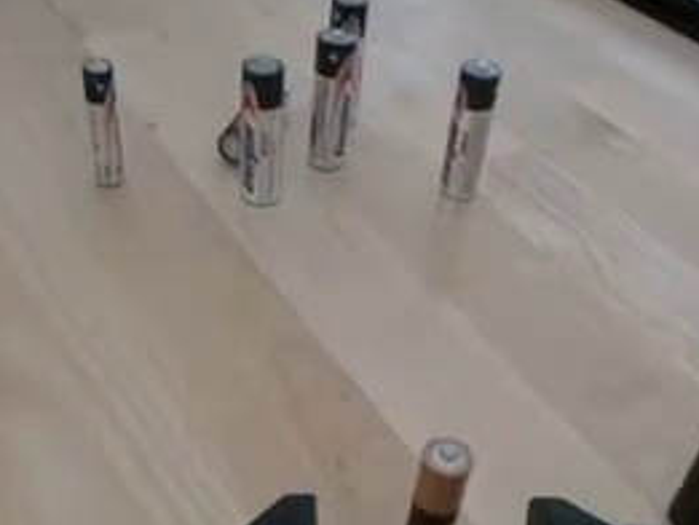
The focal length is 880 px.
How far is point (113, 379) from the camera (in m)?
0.232
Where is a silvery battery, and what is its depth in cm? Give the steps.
Position in the image: (480, 73)
Edges: (455, 199), (483, 60)
Span in the image = √((483 - 455)² + (199 - 60)²) = 142 px
True span ≈ 4.8 cm
Depth = focal length · true span / span in the image = 880 · 4.8 / 142 = 29.7 cm
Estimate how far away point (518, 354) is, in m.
0.255
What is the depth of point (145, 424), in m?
0.222
